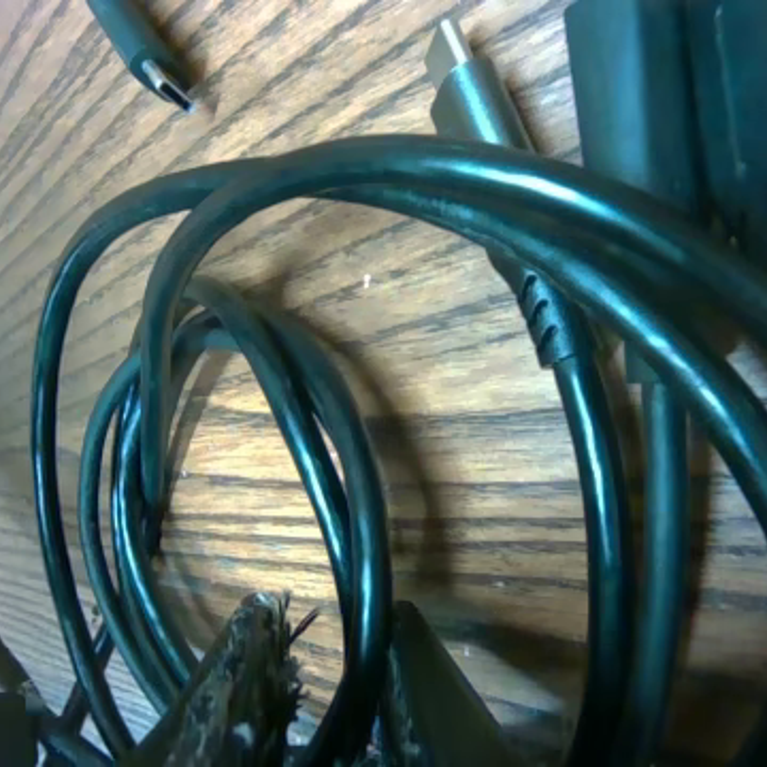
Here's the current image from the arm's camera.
[request] You're looking through the wrist camera. How would you move to aim straight at the silver connector seen at (450,52) (mm)? Answer in a sentence.
[reply] Aiming the tool tip at the silver connector seen at (450,52) without moving forward requires 14 mm right and 73 mm up.
[request] what's the forward distance to the silver connector seen at (450,52) from the fingertips along the gripper's axis
Give it in mm. Answer in a sentence.
[reply] The silver connector seen at (450,52) lies ahead of the gripper tips, along the gripper axis, by 25 mm.
